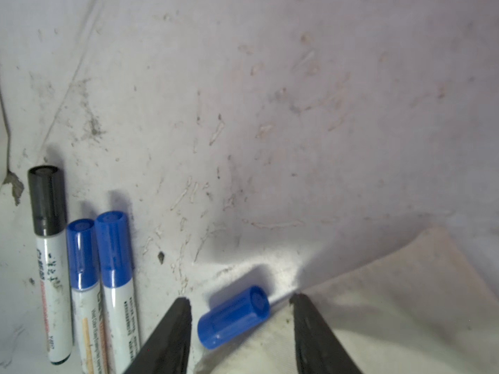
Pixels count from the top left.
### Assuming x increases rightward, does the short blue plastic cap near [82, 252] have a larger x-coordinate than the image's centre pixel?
no

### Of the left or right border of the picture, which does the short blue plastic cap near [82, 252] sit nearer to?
left

